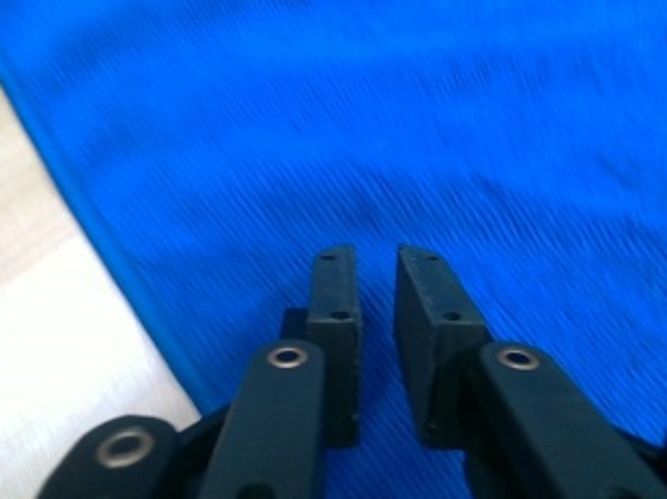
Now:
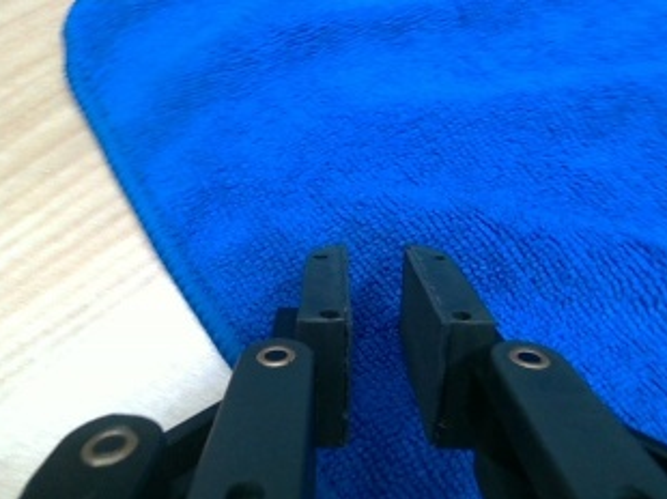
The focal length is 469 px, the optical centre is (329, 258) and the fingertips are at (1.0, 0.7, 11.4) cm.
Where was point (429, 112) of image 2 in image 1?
[326, 71]
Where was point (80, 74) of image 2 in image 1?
out of view
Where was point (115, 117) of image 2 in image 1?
[22, 69]
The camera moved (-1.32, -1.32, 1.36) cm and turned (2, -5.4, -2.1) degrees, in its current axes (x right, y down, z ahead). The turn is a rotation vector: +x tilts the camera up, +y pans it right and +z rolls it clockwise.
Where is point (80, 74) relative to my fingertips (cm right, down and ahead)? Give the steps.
Match in image 1: out of view, so can't triangulate
Estimated depth ≈ 15.2 cm
Right of the camera ≈ -8.2 cm
Down from the camera ≈ -6.1 cm
Offset = (right, down, depth) - fingertips = (-8.2, -6.1, 15.2) - (1.0, 0.7, 11.4) = (-9.2, -6.8, 3.8) cm
Would the fingertips close on that exact spot? no
